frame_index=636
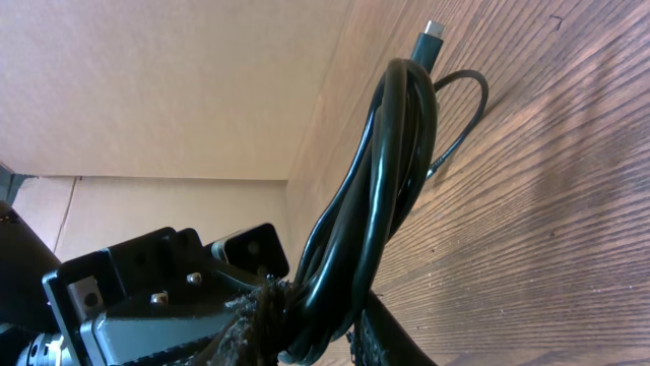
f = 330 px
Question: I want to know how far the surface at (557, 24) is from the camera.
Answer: I'd estimate 21.9 centimeters.

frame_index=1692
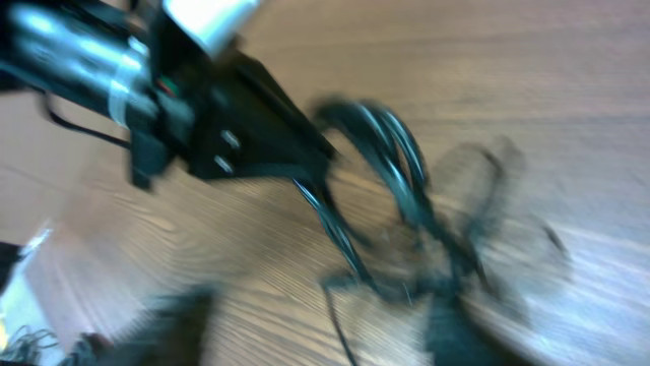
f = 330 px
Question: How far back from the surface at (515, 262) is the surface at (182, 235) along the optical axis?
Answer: It's 23.9 centimeters deeper.

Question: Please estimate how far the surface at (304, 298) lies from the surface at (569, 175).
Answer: Approximately 28.3 centimeters.

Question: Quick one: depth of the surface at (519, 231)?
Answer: It's 28.8 centimeters away.

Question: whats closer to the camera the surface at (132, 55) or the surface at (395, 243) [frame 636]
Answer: The surface at (395, 243) sits closer.

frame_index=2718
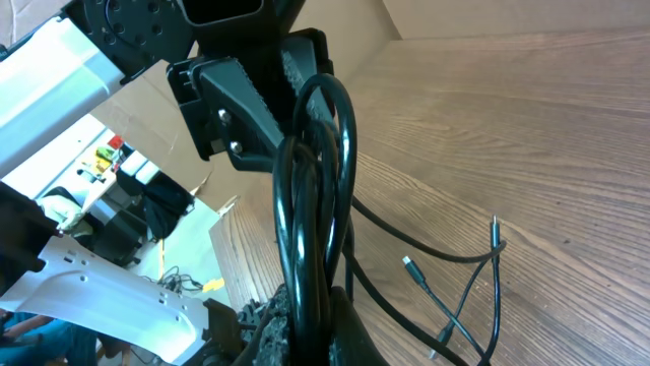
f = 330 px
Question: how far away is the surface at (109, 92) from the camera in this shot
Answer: 24.7 centimeters or so.

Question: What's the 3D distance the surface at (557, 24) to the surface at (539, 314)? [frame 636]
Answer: approx 20.1 centimeters

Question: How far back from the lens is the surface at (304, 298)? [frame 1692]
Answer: Roughly 36.4 centimeters.

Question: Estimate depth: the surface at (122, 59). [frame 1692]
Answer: Around 16.9 centimeters.

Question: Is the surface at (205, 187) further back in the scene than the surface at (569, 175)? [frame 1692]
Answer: yep

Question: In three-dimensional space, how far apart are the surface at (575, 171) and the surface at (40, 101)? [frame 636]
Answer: The distance is about 88.3 centimeters.

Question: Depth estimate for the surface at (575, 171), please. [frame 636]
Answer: 21.0 centimeters from the camera.

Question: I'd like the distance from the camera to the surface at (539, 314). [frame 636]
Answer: I'd say 23.5 centimeters.

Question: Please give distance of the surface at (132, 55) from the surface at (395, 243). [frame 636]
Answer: Looks like 56.7 centimeters.

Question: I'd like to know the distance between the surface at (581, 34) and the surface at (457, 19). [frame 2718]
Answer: That's roughly 27.1 centimeters.

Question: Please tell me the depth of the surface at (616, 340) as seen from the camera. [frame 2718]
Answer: It's about 30.1 centimeters away.

